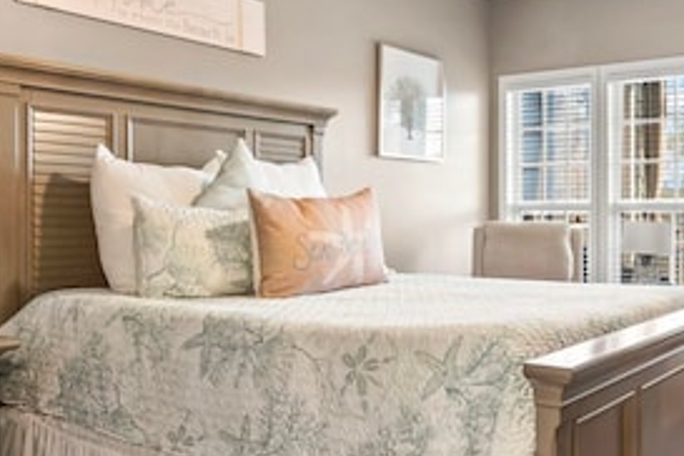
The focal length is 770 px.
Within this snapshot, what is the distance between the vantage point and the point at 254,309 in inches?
91.4

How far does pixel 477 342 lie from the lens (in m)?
1.67

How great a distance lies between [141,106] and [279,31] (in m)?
1.03

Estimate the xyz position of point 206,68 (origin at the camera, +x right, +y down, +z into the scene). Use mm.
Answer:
(-595, -732, 3706)

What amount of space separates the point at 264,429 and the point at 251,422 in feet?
0.16

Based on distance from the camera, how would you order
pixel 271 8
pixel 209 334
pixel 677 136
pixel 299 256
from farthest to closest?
pixel 677 136
pixel 271 8
pixel 299 256
pixel 209 334

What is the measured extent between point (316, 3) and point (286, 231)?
196 centimetres

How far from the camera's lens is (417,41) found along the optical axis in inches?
193

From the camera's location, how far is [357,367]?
184 centimetres

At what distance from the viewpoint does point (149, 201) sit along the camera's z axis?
2770 millimetres

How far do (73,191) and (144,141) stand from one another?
14.3 inches

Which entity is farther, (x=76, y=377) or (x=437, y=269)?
(x=437, y=269)

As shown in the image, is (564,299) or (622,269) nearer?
(564,299)

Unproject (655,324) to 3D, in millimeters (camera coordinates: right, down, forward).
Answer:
(852, 265, 1982)

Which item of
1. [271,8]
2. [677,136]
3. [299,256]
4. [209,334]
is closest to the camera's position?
[209,334]

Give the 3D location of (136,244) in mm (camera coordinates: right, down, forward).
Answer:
(-661, 54, 2735)

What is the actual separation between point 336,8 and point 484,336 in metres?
3.07

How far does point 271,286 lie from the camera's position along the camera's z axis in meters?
2.64

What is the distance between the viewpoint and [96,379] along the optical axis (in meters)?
2.50

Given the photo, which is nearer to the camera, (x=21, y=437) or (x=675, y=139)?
(x=21, y=437)

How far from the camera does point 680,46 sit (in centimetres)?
462

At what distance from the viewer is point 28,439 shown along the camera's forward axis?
276 centimetres

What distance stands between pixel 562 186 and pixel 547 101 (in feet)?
2.05
